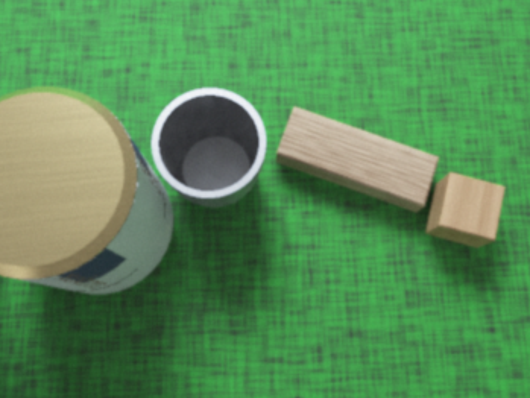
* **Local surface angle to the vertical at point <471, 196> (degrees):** 90
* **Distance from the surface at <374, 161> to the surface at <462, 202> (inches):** 1.9
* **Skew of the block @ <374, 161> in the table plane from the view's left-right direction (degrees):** 20
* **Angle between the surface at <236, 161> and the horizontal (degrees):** 0
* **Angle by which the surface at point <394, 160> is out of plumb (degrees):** 90
